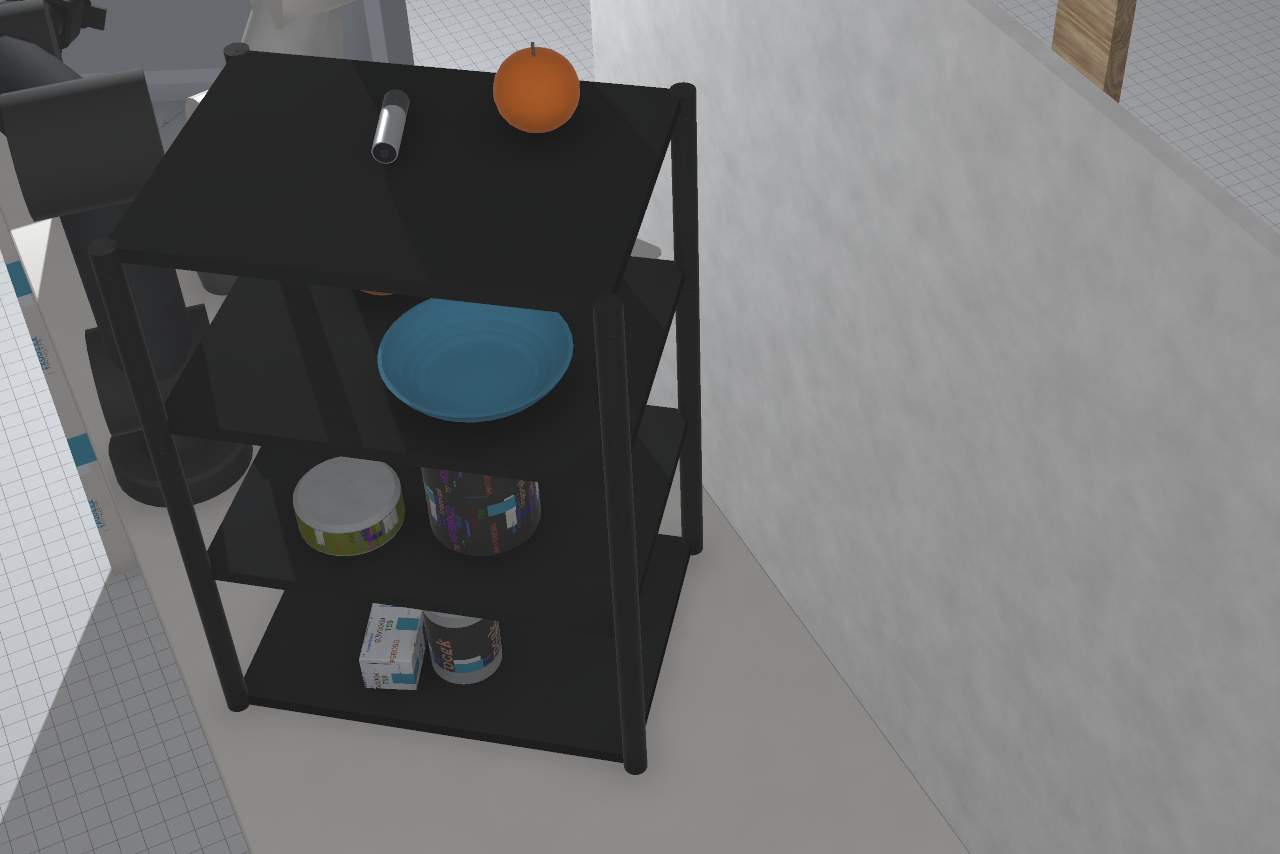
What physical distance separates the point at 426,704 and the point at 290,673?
0.408ft

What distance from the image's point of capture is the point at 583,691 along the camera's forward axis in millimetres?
1535

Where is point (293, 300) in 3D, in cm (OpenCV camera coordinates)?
(-26.8, -9.8, 142.0)

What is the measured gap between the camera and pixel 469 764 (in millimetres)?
1500

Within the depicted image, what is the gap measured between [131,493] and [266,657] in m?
0.257

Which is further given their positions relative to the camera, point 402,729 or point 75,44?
point 75,44

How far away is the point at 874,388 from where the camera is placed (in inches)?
80.93

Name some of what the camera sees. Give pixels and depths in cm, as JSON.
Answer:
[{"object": "bowl", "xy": [473, 358], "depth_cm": 135.7}, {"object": "can", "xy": [348, 506], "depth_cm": 143.0}]

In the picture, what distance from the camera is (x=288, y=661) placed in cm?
157.0

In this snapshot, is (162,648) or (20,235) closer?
(20,235)

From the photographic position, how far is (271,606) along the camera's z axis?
1.632m

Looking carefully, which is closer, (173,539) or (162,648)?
(173,539)

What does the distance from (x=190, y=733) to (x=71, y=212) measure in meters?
1.408

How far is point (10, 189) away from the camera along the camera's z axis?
2.102 m

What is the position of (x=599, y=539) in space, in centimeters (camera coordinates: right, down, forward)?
(-3.2, 8.9, 144.3)

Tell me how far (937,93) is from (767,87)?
370mm

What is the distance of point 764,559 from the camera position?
101.43 inches

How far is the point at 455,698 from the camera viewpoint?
1.535 meters
